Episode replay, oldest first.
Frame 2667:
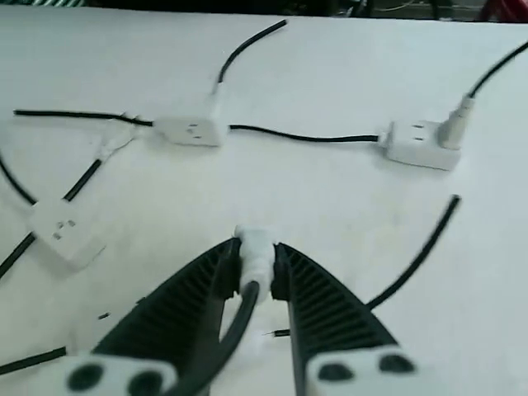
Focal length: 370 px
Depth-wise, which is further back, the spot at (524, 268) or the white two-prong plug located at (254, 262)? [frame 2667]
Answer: spot at (524, 268)
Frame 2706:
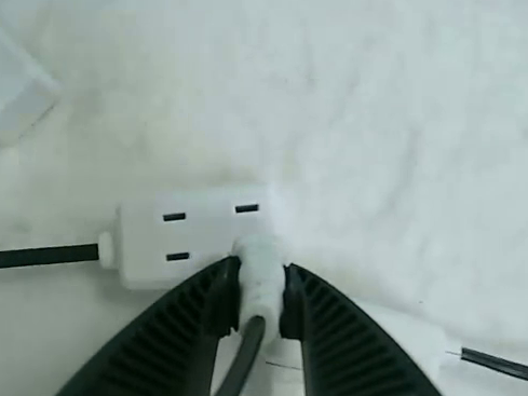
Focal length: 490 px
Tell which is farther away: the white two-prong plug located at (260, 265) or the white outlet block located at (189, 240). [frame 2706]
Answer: white outlet block
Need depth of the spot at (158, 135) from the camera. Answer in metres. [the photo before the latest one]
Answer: 0.307
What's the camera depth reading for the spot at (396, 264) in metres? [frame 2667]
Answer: 0.235
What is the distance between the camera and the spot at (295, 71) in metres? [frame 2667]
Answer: 0.336
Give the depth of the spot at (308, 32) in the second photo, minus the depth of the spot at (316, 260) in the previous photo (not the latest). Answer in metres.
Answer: -0.063
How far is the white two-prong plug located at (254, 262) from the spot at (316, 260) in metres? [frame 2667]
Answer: 0.128
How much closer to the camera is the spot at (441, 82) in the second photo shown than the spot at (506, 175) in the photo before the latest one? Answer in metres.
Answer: 0.093
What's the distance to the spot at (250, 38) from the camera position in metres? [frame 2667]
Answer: 0.360
